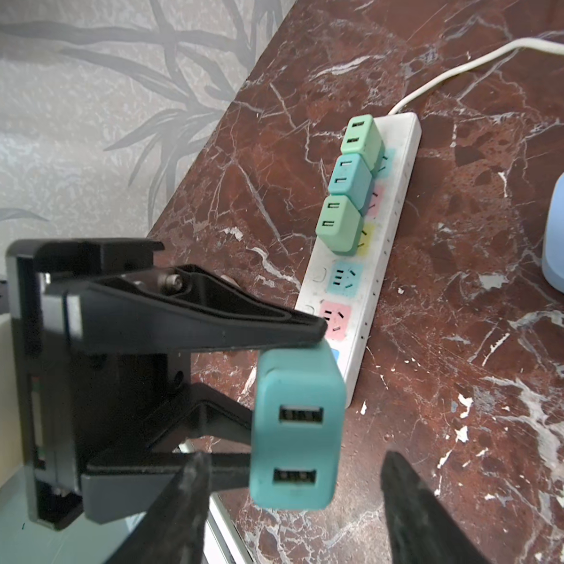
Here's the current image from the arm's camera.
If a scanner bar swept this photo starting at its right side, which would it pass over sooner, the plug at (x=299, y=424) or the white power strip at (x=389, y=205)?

The white power strip.

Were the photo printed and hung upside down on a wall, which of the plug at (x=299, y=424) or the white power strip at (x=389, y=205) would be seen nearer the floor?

The white power strip.

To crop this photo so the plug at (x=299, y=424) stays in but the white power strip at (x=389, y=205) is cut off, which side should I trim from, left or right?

Right.

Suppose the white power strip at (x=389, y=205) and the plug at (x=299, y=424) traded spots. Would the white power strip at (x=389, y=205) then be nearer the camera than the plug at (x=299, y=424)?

Yes.

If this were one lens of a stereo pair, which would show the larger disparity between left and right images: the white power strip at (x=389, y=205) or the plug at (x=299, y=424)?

The plug.

